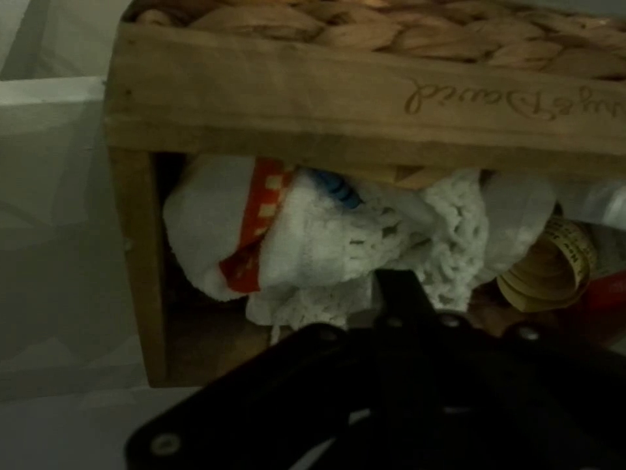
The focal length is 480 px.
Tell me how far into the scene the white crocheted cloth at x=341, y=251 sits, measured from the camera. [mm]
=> It's 210 mm away.
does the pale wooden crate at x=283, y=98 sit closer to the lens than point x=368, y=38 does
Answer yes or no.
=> yes
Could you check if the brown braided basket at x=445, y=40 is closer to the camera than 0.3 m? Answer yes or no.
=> yes
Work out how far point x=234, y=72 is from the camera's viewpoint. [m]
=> I'd say 0.142 m.
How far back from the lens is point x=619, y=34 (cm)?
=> The depth is 23.3 cm.
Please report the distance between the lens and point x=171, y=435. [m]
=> 0.087 m or so.
